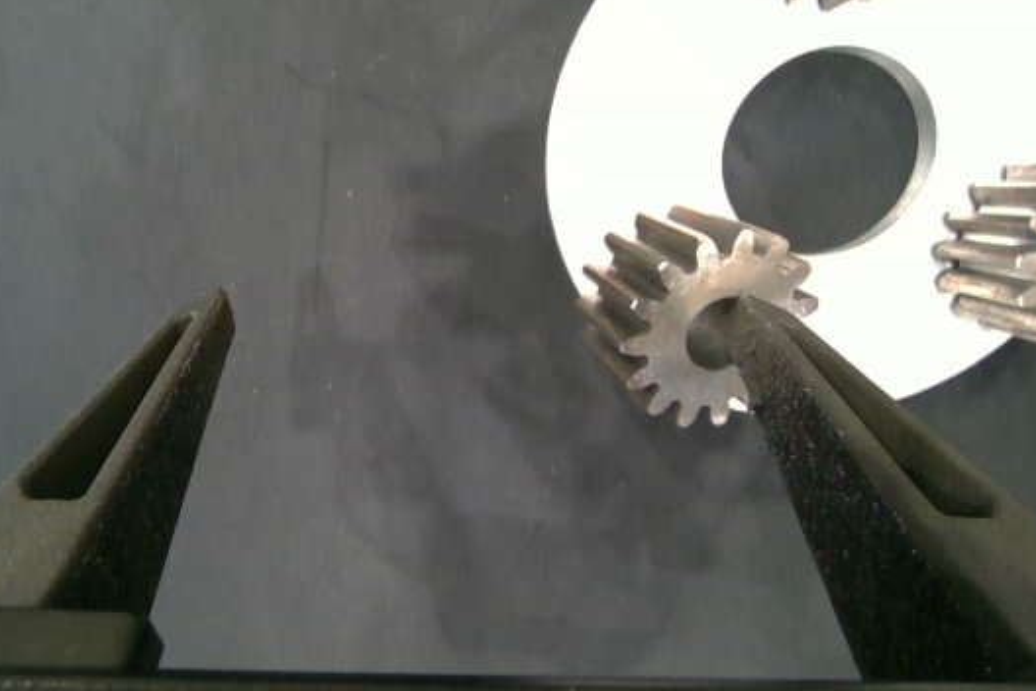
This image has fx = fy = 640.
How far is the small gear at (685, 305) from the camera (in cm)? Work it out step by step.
Real size ~ 3.9 cm
Edge pixels: (626, 388), (745, 224)
Size in the image = sqrt((745 - 626)**2 + (388 - 224)**2) = 203 px
Distance = focal length * real size / size in the image = 640 * 3.9 / 203 = 12.3 cm
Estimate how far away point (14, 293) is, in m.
0.197
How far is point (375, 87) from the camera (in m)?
0.172
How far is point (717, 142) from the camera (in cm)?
16.0
